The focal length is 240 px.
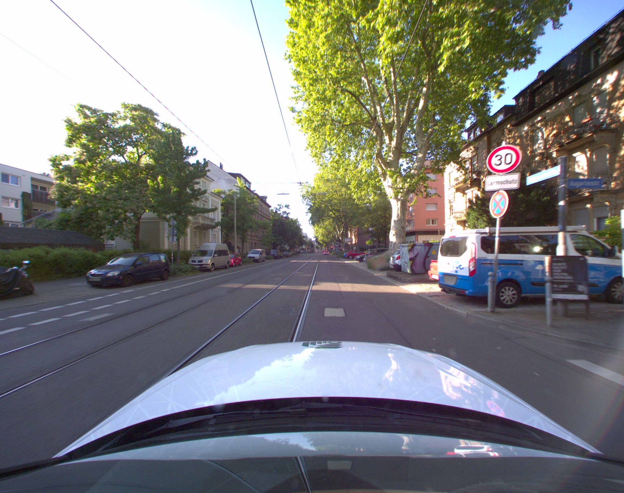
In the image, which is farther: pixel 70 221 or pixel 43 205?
pixel 43 205

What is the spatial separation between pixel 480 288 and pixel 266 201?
70034mm

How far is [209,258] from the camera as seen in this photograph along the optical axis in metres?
20.3

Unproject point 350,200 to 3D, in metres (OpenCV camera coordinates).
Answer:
(7.89, -9.30, 49.61)

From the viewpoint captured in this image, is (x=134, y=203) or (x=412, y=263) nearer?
(x=412, y=263)

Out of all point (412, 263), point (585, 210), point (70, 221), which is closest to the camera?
point (412, 263)

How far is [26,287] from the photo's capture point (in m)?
9.54

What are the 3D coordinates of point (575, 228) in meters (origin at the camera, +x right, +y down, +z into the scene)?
(6.92, -0.47, 6.19)

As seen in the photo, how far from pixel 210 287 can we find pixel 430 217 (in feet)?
142

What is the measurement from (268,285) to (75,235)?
15241 mm

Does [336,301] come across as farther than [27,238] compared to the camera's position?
No

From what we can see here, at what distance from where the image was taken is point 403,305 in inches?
269

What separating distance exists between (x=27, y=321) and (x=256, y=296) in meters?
5.31

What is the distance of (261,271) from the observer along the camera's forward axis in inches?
718

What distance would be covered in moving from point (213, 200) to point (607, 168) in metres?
39.5

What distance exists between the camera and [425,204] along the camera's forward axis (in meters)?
44.3

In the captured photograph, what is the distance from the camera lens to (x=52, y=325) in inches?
215

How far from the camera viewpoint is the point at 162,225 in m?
25.2

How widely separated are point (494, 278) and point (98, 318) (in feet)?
31.9

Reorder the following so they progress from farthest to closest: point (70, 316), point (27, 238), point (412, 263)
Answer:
point (27, 238) → point (412, 263) → point (70, 316)

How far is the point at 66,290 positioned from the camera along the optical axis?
1043 cm

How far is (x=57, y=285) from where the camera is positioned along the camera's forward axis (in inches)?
456

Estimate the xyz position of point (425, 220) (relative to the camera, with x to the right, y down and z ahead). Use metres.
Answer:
(20.99, -4.68, 44.29)
